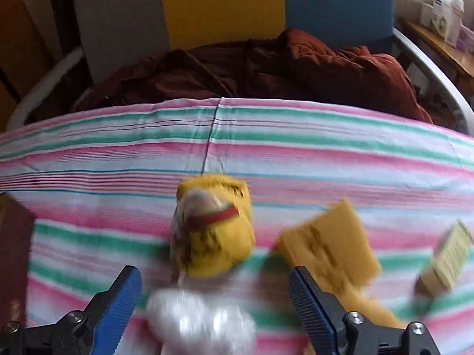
Does a band rising from the image's bottom edge touch the yellow plush toy near (215,226) before it touches the crumpled white wad near (200,324)? Format: JSON
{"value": "no"}

Which of the crumpled white wad near (200,324) or the yellow plush toy near (215,226) would a wiper moving upward from the image's bottom border reach sooner? Format: JSON
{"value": "the crumpled white wad"}

